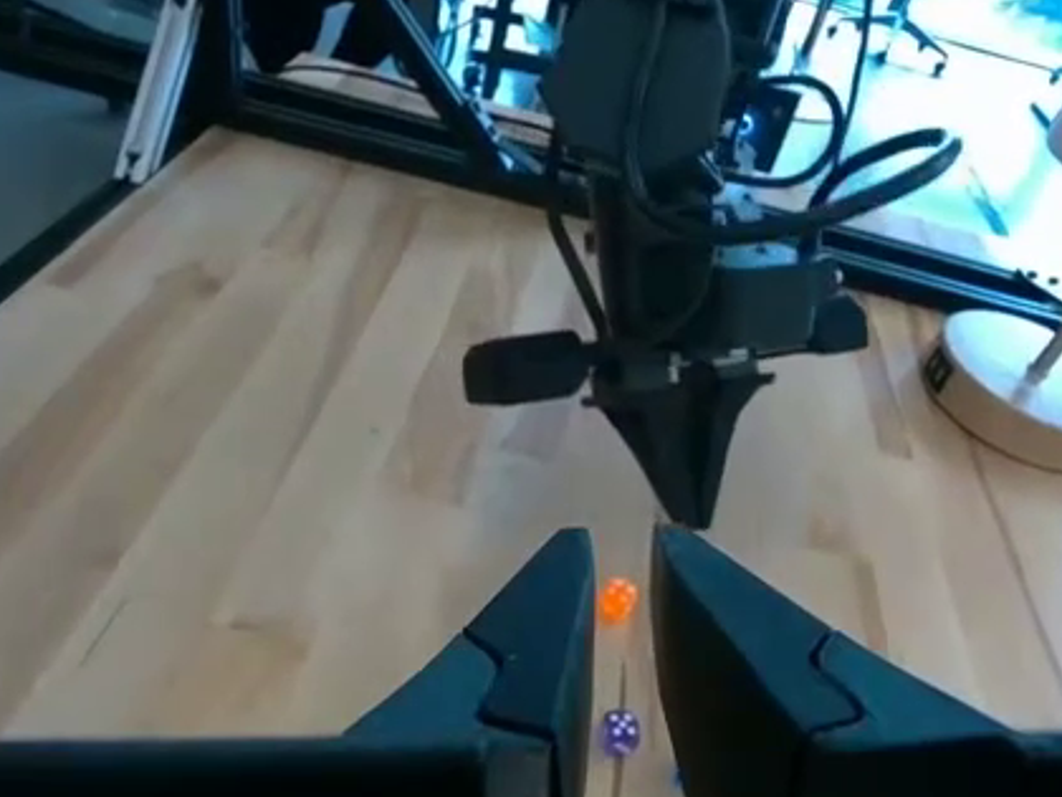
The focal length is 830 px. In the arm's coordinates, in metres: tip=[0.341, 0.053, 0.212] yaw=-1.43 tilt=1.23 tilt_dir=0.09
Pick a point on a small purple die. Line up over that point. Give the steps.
Small purple die: at (623, 732)
Where the gripper would land: below the image
Offset right in the image ≈ 0.050 m
Offset up in the image ≈ 0.106 m
Image right, in the arm's axes = (cos(yaw), sin(yaw)) = (cos(-1.43), sin(-1.43)) = (0.140, -0.990)
Image up, in the arm's axes = (-sin(yaw), cos(yaw)) = (0.990, 0.140)
Move = offset right × image right + offset up × image up = 0.050 × (0.140, -0.990) + 0.106 × (0.990, 0.140) = (0.112, -0.035) m
Goal = tip + move = (0.341, 0.053) + (0.112, -0.035) = (0.453, 0.018) m
Length of the move = √(0.112² + (-0.035)²) = 0.117 m
Already lined up (within 0.02 m)? 0.117 ≥ 0.02, so no
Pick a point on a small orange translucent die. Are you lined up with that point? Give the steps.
Small orange translucent die: at (618, 598)
Where the gripper would land: below the image
Offset right in the image ≈ 0.051 m
Offset up in the image ≈ 0.174 m
Image right, in the arm's axes = (cos(yaw), sin(yaw)) = (cos(-1.43), sin(-1.43)) = (0.140, -0.990)
Image up, in the arm's axes = (-sin(yaw), cos(yaw)) = (0.990, 0.140)
Move = offset right × image right + offset up × image up = 0.051 × (0.140, -0.990) + 0.174 × (0.990, 0.140) = (0.179, -0.026) m
Goal = tip + move = (0.341, 0.053) + (0.179, -0.026) = (0.520, 0.027) m
Length of the move = √(0.179² + (-0.026)²) = 0.181 m
Lined up (within 0.02 m)? 0.181 ≥ 0.02, so no
